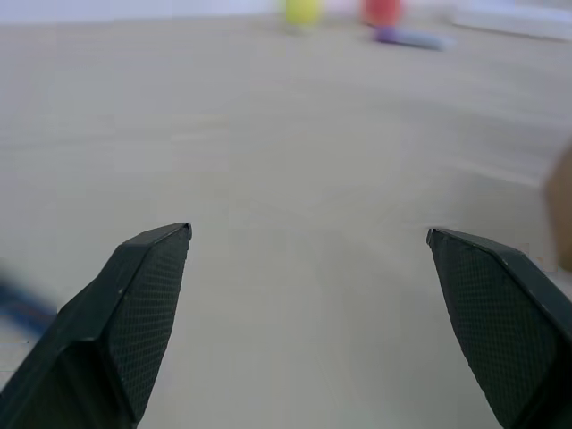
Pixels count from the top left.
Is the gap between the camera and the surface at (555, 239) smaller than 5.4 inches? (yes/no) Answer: No.
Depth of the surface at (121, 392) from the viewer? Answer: About 2.5 inches.
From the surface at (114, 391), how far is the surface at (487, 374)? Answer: About 2.9 inches.
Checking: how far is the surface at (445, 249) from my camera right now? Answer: About 3.7 inches.
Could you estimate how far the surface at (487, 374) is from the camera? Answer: About 2.9 inches.
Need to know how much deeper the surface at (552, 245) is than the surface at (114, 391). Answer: About 5.8 inches.
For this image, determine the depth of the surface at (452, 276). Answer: About 3.5 inches.
